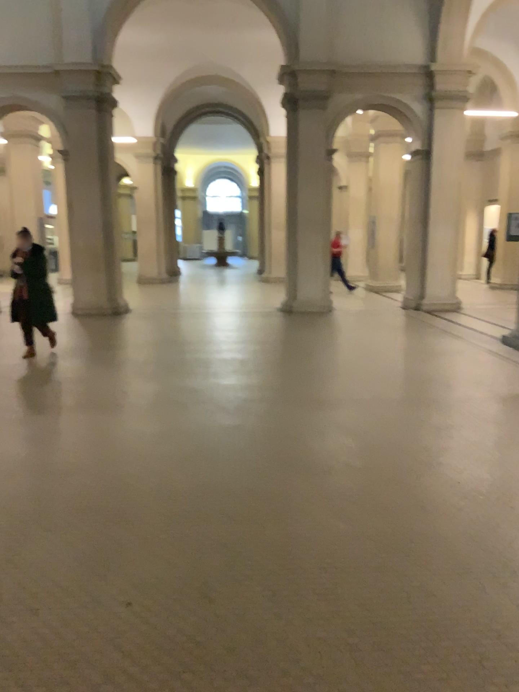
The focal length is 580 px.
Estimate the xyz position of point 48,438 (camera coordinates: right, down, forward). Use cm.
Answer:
(-158, 75, 436)

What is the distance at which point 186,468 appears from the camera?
3811mm

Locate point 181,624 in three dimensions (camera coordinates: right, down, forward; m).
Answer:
(-0.31, 1.14, 2.31)

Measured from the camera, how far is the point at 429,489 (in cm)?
349

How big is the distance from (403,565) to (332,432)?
70.3 inches

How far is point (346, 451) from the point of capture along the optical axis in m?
4.09

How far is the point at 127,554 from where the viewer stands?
9.19 ft

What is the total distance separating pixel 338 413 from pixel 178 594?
265 centimetres

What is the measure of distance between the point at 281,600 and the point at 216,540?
22.3 inches

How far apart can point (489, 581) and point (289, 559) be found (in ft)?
2.97

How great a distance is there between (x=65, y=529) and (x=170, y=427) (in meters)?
1.61

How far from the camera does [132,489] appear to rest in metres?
3.49

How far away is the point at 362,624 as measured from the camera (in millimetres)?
2305

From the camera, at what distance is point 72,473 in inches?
147

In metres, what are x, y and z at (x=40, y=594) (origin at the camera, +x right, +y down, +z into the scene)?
(-0.94, 1.11, 2.51)

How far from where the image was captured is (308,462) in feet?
12.8

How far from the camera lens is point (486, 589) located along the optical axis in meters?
2.54
